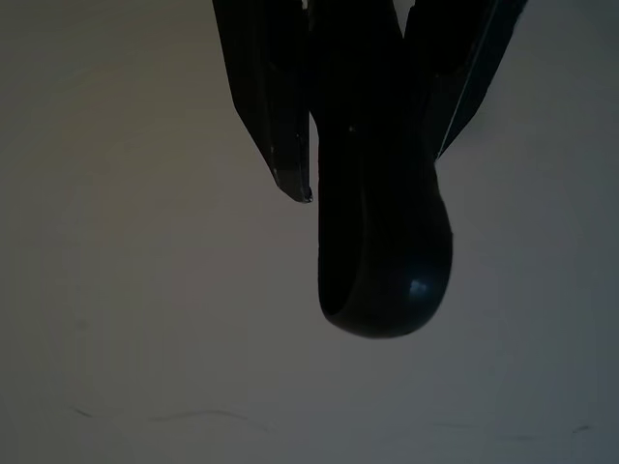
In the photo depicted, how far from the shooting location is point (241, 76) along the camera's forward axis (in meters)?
0.067

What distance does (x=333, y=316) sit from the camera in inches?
2.59

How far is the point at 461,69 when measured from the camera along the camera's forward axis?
0.065m

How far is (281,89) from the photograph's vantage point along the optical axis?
0.067 meters

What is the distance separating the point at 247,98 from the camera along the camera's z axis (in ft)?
0.229

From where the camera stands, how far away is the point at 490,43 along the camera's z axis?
64 mm

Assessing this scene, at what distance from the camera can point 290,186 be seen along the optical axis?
0.091m

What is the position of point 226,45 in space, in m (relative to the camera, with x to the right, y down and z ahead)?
(-0.014, -0.032, 0.064)

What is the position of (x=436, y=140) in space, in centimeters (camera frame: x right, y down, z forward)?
(2.5, -2.0, 7.7)

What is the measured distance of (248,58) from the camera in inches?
2.50

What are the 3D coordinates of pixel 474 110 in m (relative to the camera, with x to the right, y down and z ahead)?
(0.031, -0.025, 0.074)

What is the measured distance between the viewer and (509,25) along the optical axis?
63 mm
